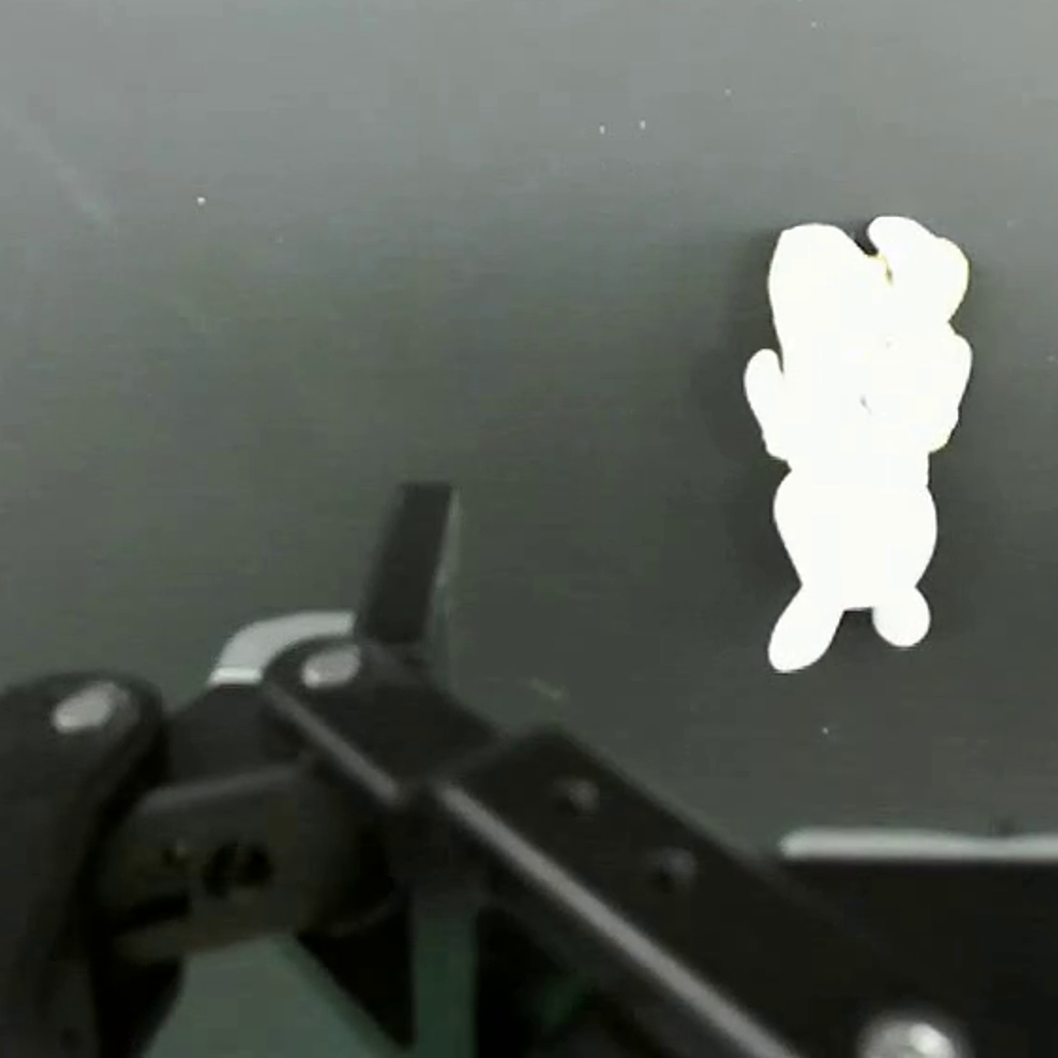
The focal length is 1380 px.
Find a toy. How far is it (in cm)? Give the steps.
Pixel: (859, 425)
Endpoints: (855, 240), (863, 612)
Span in the image = sqrt((863 - 855)^2 + (612 - 240)^2) = 372 px
Actual span ≈ 8.0 cm
Depth = focal length * actual span / span in the image = 1380 * 8.0 / 372 = 29.7 cm
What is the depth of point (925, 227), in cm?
29.8
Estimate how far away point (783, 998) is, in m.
0.072
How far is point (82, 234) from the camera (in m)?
0.314
